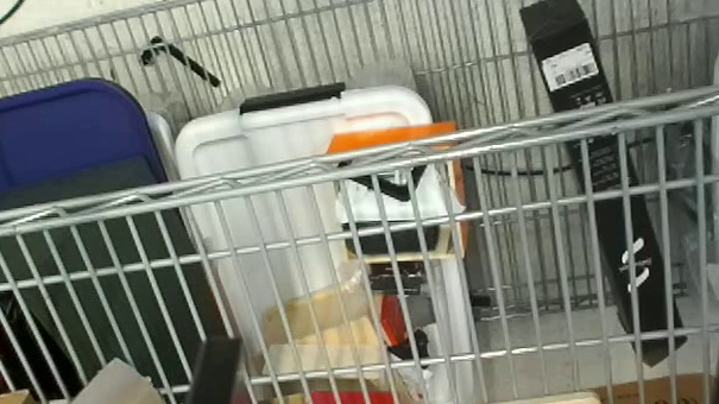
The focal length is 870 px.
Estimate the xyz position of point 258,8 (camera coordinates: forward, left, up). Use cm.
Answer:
(121.0, 13.9, 26.2)

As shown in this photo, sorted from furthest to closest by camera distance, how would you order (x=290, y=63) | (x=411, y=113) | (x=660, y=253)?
1. (x=290, y=63)
2. (x=660, y=253)
3. (x=411, y=113)

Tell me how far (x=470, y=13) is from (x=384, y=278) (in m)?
0.37

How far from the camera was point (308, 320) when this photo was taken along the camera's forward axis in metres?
1.04

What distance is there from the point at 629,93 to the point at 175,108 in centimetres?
65.1

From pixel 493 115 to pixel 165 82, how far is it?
1.597ft

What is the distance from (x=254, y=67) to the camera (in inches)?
49.09

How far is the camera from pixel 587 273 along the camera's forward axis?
3.974ft

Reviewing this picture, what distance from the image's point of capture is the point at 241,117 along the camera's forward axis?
97.1 centimetres

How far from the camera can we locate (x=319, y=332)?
0.93 meters

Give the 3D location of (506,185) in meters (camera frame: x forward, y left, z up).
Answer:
(1.277, -0.213, 0.022)

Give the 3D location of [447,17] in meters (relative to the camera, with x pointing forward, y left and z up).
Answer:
(1.156, -0.113, 0.238)

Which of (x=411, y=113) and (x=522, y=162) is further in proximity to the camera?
(x=522, y=162)

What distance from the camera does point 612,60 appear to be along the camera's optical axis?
3.677ft

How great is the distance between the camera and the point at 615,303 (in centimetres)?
112.8

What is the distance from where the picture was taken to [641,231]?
1.06 m

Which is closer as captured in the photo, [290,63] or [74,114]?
[74,114]

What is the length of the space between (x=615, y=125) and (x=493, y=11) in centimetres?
68.6

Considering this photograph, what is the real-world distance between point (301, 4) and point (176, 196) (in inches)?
26.74

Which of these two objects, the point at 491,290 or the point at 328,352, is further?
the point at 491,290

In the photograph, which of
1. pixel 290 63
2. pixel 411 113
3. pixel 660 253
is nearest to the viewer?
pixel 411 113

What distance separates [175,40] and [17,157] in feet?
1.10

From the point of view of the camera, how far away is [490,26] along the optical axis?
1.15m
